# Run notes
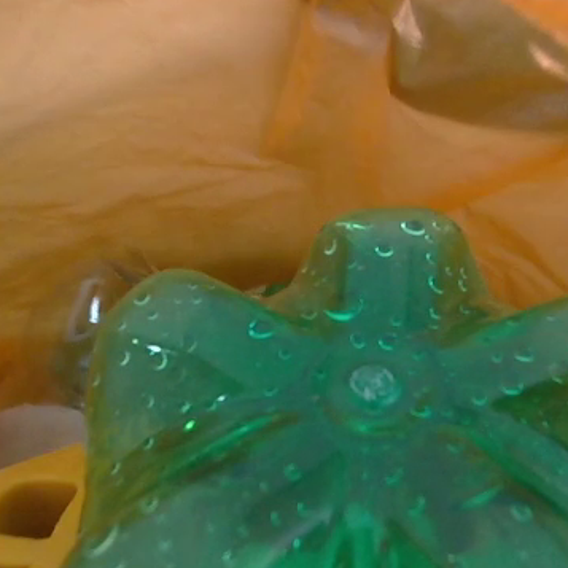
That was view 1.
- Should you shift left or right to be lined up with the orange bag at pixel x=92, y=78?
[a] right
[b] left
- b
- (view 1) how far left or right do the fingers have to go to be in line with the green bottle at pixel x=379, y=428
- Right 2 mm
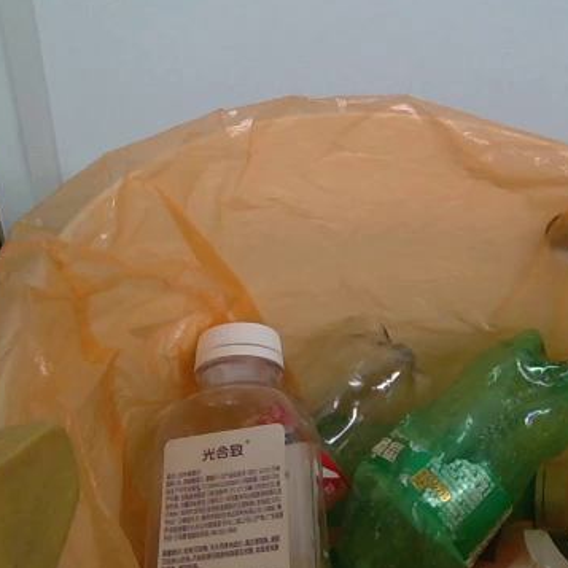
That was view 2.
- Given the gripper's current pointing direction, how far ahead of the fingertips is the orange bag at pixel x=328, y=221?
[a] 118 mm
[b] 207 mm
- b
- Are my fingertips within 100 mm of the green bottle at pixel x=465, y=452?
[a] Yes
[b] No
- b
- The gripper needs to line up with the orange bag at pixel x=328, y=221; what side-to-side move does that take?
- Left 15 mm
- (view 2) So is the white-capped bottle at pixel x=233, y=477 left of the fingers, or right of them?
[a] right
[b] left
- b
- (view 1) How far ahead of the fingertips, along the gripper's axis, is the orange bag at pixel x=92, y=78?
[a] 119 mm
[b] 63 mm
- b
